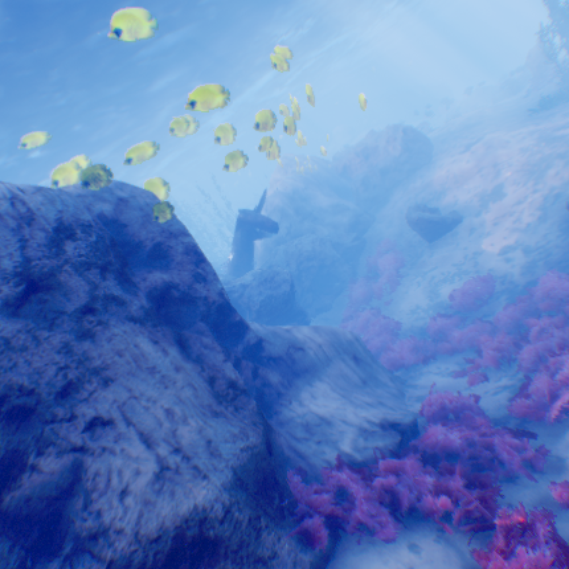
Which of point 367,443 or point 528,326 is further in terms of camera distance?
point 528,326

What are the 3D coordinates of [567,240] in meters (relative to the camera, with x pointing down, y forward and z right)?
(-1.31, 12.42, 8.14)

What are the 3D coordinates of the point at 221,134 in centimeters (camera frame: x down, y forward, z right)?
(-354, 975, -149)

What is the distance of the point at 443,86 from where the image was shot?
53240mm

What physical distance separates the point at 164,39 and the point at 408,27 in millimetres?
55656

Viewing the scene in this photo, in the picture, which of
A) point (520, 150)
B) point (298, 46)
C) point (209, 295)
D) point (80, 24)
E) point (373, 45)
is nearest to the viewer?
point (209, 295)

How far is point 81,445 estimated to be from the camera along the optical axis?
16.5ft

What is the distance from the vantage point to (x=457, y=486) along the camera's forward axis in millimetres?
5851

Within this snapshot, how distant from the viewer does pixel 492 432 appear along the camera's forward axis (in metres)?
7.13

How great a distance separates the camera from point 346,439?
7576 millimetres

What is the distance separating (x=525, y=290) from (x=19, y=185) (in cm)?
1238

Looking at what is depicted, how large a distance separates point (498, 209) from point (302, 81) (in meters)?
41.8

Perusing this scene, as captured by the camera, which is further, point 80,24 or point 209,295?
point 80,24

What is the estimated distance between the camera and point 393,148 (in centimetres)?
2313

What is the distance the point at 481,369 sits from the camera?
1048 centimetres

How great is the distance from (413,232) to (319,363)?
11.8 meters

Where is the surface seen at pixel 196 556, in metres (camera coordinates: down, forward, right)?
(3.07, 4.92, -1.01)

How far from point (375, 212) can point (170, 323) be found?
17914 millimetres

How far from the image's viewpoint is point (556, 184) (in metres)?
14.0

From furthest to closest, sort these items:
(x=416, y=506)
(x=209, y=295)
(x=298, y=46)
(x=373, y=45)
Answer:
(x=373, y=45) → (x=298, y=46) → (x=209, y=295) → (x=416, y=506)

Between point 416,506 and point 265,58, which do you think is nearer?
point 416,506

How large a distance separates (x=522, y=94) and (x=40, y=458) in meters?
35.4

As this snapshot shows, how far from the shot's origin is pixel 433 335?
44.6 feet
